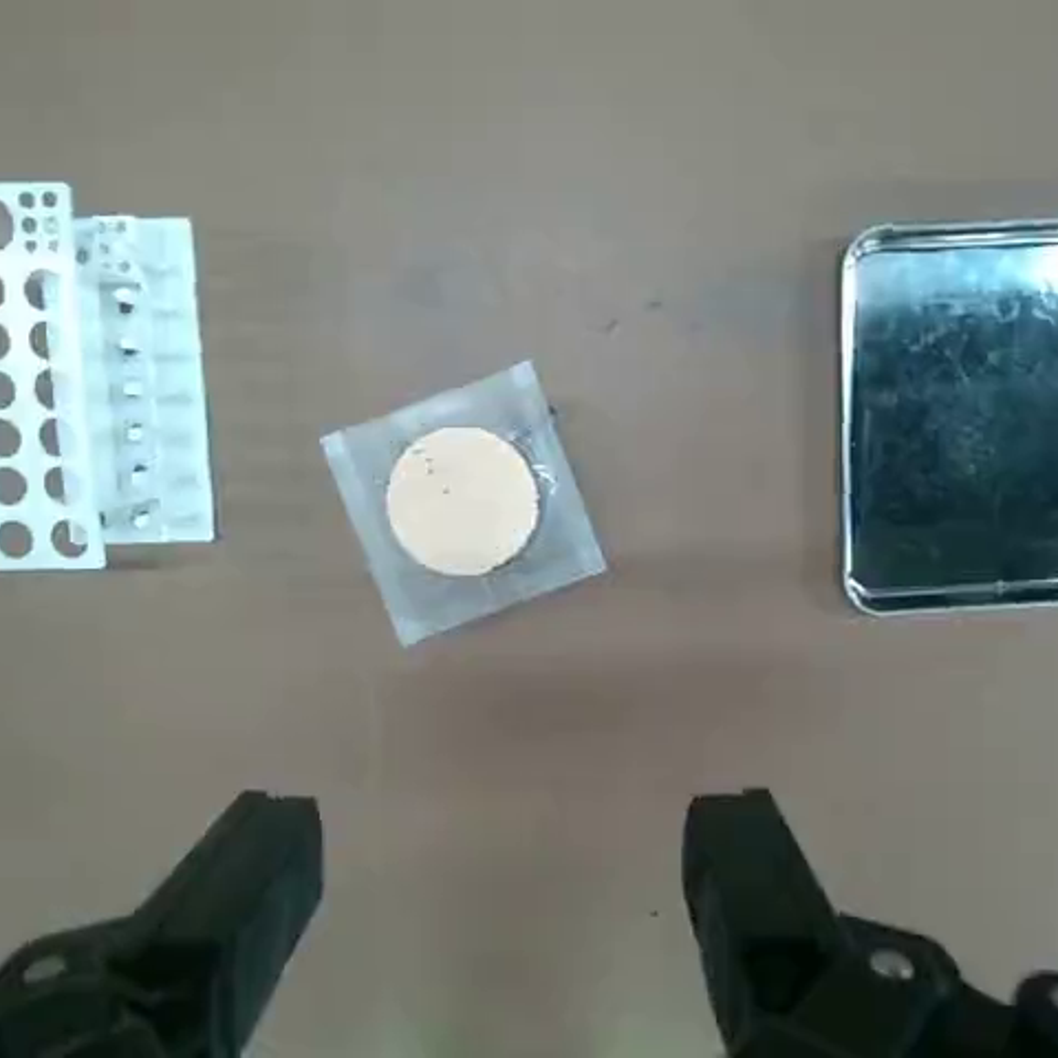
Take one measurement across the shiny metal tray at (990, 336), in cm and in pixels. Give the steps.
Real span ≈ 26.4 cm
Edge pixels: (995, 223), (995, 605)
Span in pixels = 605 - 223 = 382 px
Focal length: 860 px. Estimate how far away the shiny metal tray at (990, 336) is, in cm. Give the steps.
Depth = focal length * real span / span in pixels = 860 * 26.4 / 382 = 59.4 cm
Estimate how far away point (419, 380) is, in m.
0.586
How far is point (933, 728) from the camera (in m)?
0.630
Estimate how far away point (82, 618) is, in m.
0.611
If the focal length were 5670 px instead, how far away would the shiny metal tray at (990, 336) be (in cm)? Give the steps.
Depth = focal length * real span / span in pixels = 5670 * 26.4 / 382 = 391.9 cm
